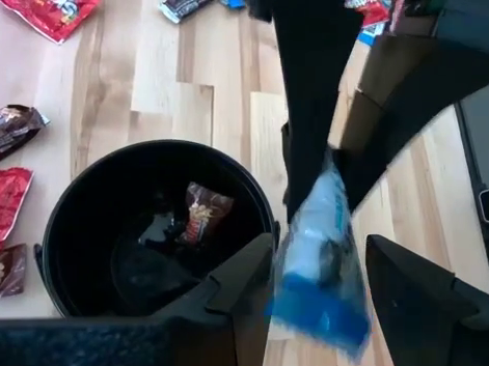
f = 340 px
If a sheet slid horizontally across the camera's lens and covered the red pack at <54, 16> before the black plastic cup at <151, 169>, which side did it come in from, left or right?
left

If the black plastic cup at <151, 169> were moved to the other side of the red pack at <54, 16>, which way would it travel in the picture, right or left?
left

